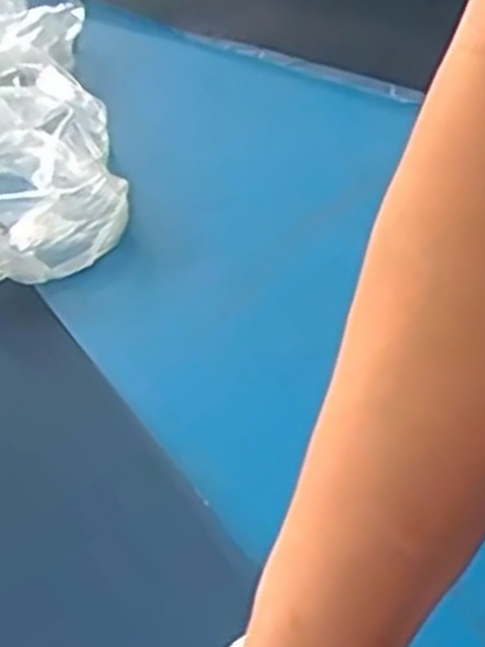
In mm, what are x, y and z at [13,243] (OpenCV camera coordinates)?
(-177, -62, 735)

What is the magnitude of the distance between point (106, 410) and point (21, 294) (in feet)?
0.358

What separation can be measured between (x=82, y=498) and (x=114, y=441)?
0.049m

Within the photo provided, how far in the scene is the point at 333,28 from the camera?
3.482ft

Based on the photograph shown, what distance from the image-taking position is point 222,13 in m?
1.100

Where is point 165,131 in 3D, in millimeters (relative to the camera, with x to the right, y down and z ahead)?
(-68, -169, 837)

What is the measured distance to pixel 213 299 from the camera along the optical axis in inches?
27.83

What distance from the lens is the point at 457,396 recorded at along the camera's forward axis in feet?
1.014

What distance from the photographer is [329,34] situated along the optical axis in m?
1.059

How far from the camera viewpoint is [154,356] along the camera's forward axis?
67.2cm

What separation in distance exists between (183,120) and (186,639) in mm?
431

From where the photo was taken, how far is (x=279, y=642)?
1.063 feet

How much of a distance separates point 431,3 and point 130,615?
2.283ft

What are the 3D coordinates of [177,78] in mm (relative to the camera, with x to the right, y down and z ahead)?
(-62, -232, 899)

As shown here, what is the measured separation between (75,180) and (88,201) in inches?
1.65

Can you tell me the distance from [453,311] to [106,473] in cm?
41.5

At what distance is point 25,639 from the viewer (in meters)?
0.698

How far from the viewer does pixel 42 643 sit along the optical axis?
0.703 metres
